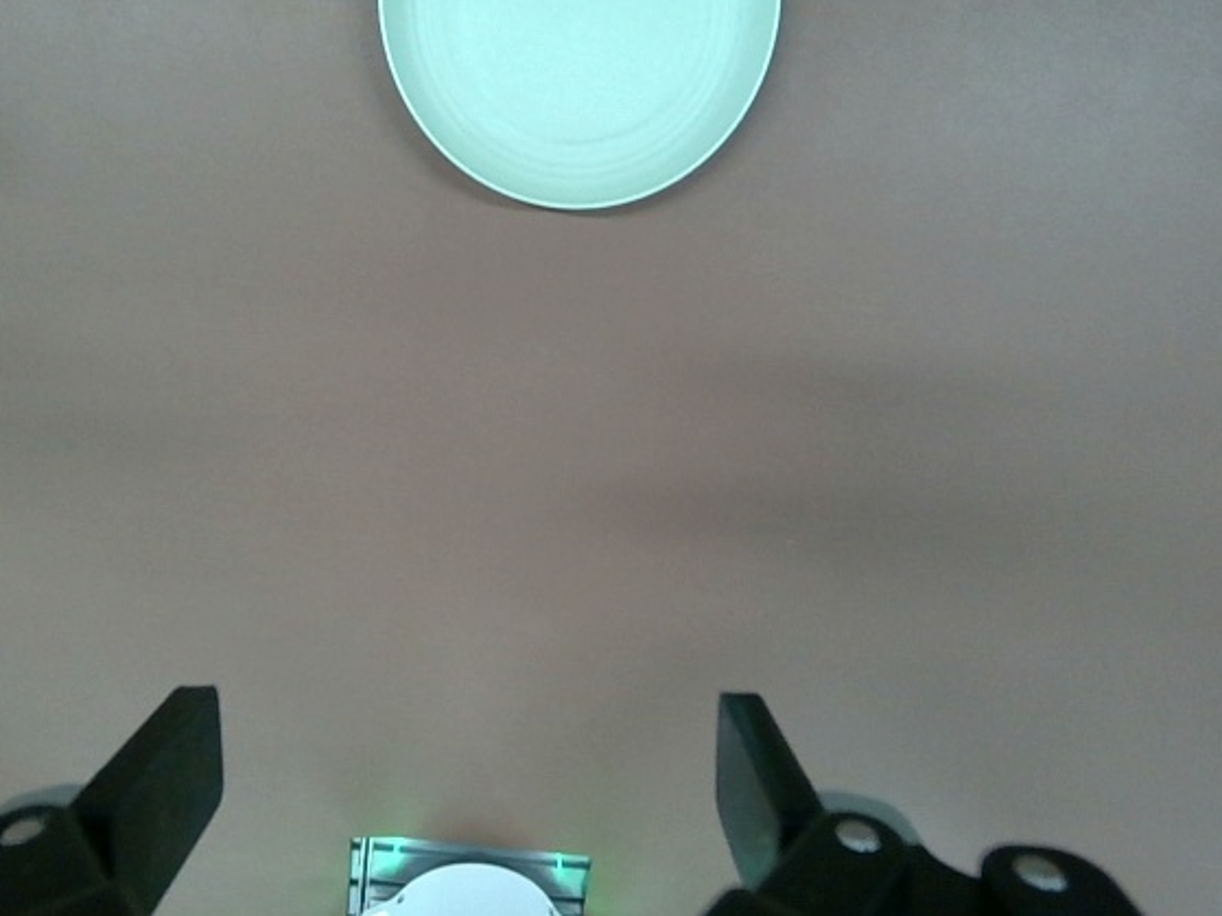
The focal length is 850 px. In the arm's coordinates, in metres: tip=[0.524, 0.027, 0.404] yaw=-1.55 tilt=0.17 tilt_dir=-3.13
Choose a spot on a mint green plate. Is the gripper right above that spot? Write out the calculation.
Mint green plate: at (582, 22)
Spot straight below the gripper: (509, 323)
Error right in the image ≈ 0.045 m
Error up in the image ≈ 0.179 m
Image right, in the arm's axes = (cos(yaw), sin(yaw)) = (cos(-1.55), sin(-1.55)) = (0.021, -1.000)
Image up, in the arm's axes = (-sin(yaw), cos(yaw)) = (1.000, 0.021)
Move = error right × image right + error up × image up = 0.045 × (0.021, -1.000) + 0.179 × (1.000, 0.021) = (0.180, -0.041) m
Goal = tip + move = (0.524, 0.027) + (0.180, -0.041) = (0.704, -0.014) m
Distance to move = √(0.180² + (-0.041)²) = 0.185 m
Lined up (within 0.02 m)? 0.185 ≥ 0.02, so no
